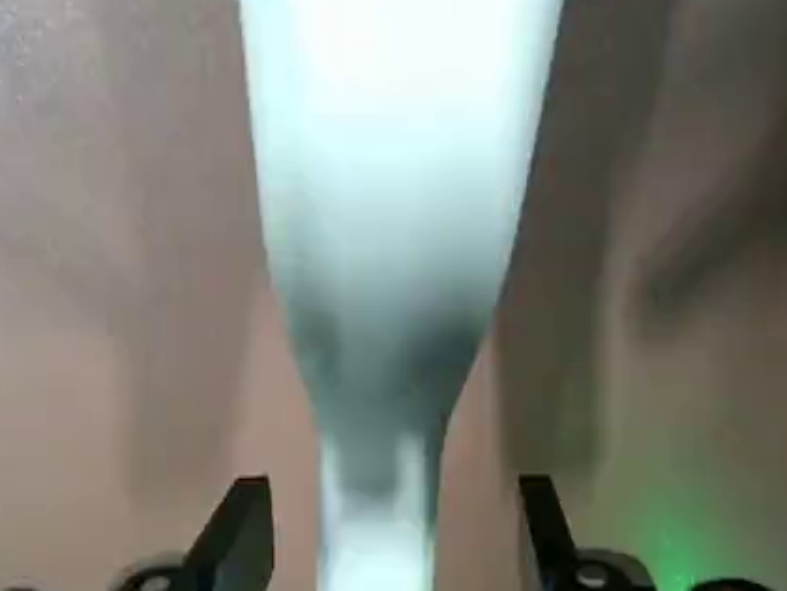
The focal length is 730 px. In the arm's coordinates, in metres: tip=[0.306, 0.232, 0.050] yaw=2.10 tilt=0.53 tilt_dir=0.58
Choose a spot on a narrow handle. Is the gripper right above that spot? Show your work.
Narrow handle: at (375, 545)
Where the gripper would land: (399, 503)
Error right in the image ~ -0.003 m
Error up in the image ~ 0.010 m, after correcting for the viewing angle (in raw pixels, the point is below the landing spot)
Image right, in the arm's axes = (cos(yaw), sin(yaw)) = (cos(2.10), sin(2.10)) = (-0.505, 0.863)
Image up, in the arm's axes = (-sin(yaw), cos(yaw)) = (-0.863, -0.505)
Move = error right * image right + error up * image up = -0.003 * (-0.505, 0.863) + 0.010 * (-0.863, -0.505) = (-0.007, -0.008) m
Target = tip + move = (0.306, 0.232) + (-0.007, -0.008) = (0.299, 0.224) m
Length of the move = sqrt((-0.007)**2 + (-0.008)**2) = 0.011 m
Lined up (within 0.02 m)? 0.011 < 0.02, so yes
